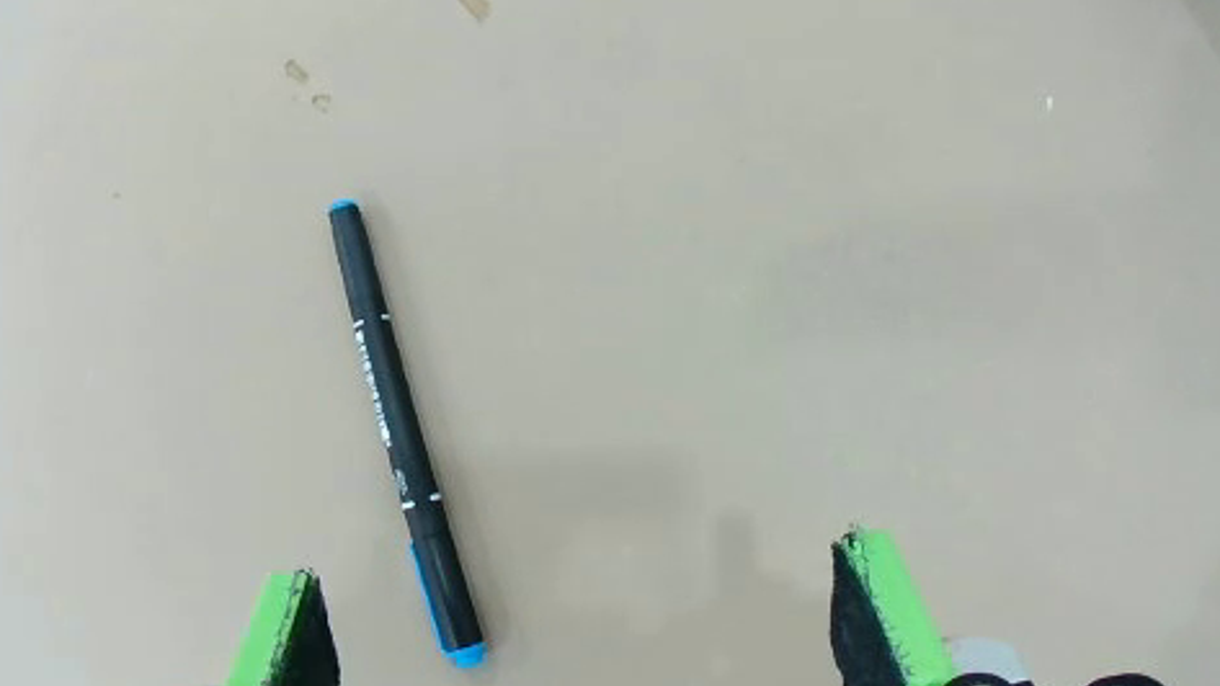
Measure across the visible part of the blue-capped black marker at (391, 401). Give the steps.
Physical span ≈ 13.0 cm
Opposite edges: (335, 205), (468, 666)
Apparent span = √((468 − 335)² + (666 − 205)²) = 480 px
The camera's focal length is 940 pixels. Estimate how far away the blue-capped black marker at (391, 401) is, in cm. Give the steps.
Depth = focal length × physical span / apparent span = 940 × 13.0 / 480 = 25.5 cm
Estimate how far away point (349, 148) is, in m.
0.264
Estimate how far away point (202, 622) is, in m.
0.257
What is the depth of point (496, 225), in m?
0.254
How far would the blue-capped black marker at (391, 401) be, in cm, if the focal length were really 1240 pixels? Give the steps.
Depth = focal length × physical span / apparent span = 1240 × 13.0 / 480 = 33.6 cm
